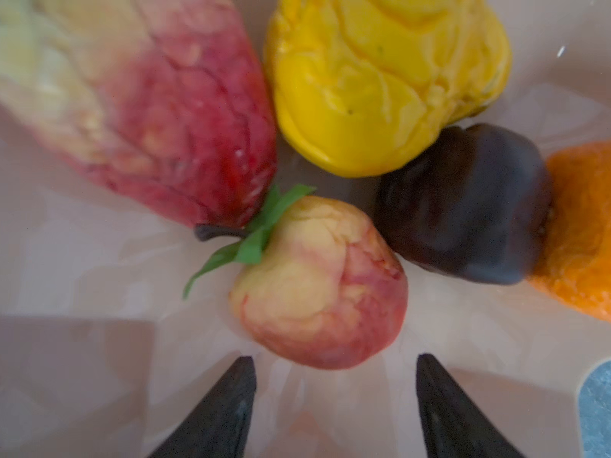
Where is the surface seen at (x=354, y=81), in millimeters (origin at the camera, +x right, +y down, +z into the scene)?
(13, -36, 65)

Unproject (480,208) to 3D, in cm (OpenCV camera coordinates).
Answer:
(6.0, -0.7, 8.2)

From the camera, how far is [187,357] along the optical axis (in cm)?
12.6

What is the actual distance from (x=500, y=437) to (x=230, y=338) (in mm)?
108

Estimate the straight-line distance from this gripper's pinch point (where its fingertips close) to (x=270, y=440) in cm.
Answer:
7.7

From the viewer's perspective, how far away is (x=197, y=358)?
4.99 inches

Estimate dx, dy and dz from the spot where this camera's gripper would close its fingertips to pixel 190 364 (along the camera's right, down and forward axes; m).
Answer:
(-0.062, 0.010, 0.031)

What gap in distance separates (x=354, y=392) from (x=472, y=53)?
6.10 inches

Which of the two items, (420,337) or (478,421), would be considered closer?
(478,421)

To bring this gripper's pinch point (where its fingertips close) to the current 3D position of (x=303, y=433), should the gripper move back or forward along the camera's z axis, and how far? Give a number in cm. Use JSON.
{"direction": "forward", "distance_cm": 4.8}

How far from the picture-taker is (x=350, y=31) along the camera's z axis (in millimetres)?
62

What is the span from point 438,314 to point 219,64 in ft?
0.50

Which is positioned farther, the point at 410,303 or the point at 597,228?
the point at 410,303

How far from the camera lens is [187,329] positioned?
12.4cm

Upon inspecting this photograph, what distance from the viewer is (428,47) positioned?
6.3 cm

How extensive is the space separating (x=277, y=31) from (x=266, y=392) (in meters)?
0.14

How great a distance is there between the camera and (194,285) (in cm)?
12.1

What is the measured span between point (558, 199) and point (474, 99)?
54 millimetres

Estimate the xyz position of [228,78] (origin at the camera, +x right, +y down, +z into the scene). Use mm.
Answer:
(-18, -34, 64)

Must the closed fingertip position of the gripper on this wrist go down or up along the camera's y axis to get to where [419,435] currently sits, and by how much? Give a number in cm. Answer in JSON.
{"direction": "down", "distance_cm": 7.3}

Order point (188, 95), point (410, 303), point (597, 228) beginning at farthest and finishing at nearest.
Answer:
1. point (410, 303)
2. point (597, 228)
3. point (188, 95)

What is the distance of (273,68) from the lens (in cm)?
7.1

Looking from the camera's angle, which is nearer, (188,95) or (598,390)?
(188,95)

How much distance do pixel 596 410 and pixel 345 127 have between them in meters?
0.29

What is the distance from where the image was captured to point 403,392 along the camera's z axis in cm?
15.0

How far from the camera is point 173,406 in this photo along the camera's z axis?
0.13m

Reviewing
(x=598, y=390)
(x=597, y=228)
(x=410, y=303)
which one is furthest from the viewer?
(x=598, y=390)
